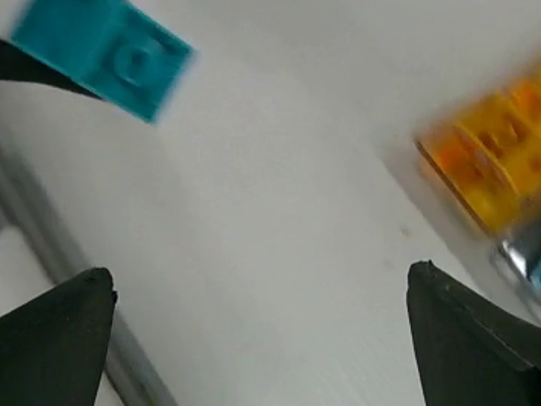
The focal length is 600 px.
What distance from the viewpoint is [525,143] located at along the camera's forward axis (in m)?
0.353

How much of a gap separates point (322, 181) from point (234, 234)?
0.250 ft

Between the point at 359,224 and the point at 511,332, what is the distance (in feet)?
1.098

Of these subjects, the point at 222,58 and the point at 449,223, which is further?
the point at 222,58

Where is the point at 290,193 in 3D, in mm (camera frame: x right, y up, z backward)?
(15, 7, -445)

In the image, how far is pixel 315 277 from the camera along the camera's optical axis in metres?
0.430

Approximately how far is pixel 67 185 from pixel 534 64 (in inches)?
14.49

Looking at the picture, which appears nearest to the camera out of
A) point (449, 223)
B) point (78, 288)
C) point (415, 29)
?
point (78, 288)

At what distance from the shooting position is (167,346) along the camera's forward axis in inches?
17.44

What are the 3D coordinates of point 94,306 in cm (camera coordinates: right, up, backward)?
(-4.0, -2.3, -13.6)

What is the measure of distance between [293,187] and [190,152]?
86mm

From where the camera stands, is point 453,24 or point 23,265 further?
point 23,265

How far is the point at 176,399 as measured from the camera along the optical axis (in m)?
0.436

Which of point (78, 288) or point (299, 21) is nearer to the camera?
point (78, 288)

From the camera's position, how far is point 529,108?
0.409 m

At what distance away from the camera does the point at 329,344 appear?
1.377 ft

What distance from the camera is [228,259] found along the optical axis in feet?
1.461

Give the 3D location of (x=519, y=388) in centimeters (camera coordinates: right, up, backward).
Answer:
(3.3, -2.5, -7.9)

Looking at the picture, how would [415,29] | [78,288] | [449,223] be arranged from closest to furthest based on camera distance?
[78,288] → [449,223] → [415,29]

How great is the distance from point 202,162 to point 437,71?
0.620 ft

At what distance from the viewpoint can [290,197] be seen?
445 millimetres

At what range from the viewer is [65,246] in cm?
47.4

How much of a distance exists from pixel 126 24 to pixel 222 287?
0.260 metres
